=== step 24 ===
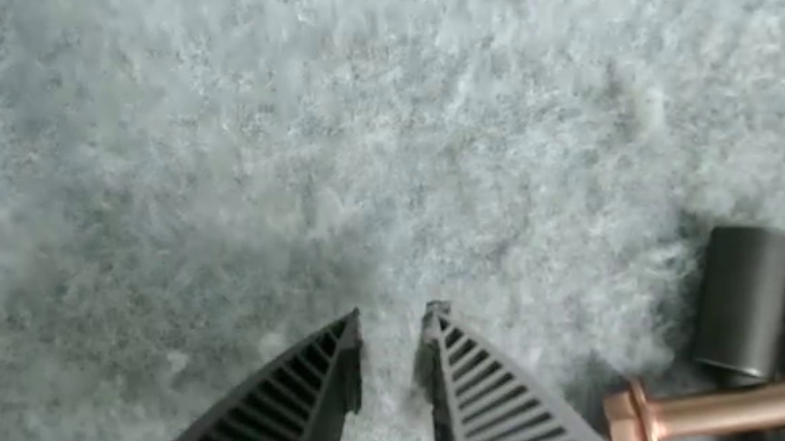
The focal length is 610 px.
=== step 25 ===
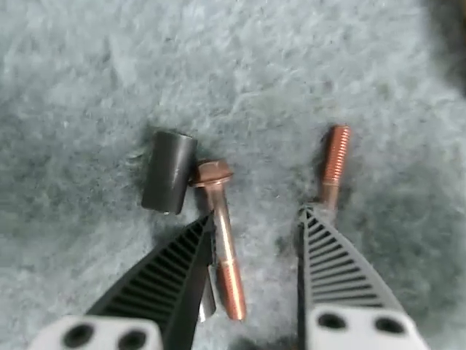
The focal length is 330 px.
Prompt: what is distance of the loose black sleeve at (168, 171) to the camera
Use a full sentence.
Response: The loose black sleeve at (168, 171) sits 136 millimeters from the camera.

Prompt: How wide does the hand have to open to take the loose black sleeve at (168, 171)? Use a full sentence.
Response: The loose black sleeve at (168, 171) is approximately 20 millimeters in width.

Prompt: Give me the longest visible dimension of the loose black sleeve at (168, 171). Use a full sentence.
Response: Taking its longest dimension, the loose black sleeve at (168, 171) measures about 33 millimeters.

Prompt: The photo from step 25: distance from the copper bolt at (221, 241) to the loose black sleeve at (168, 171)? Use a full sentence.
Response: The distance of the copper bolt at (221, 241) from the loose black sleeve at (168, 171) is about 39 millimeters.

